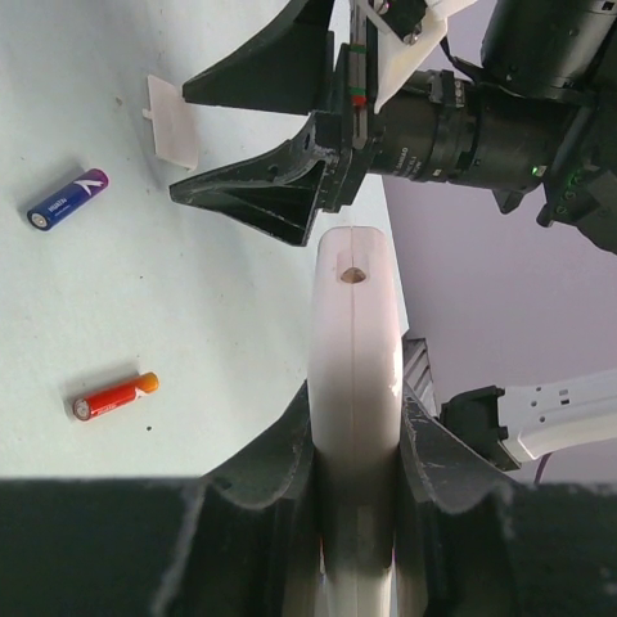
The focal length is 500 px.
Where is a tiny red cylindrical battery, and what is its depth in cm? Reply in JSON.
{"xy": [91, 405], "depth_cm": 21.3}
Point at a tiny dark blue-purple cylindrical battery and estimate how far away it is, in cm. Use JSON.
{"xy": [45, 215], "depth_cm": 20.4}
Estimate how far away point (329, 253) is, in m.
0.113
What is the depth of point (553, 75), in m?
0.234
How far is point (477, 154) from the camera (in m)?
0.264
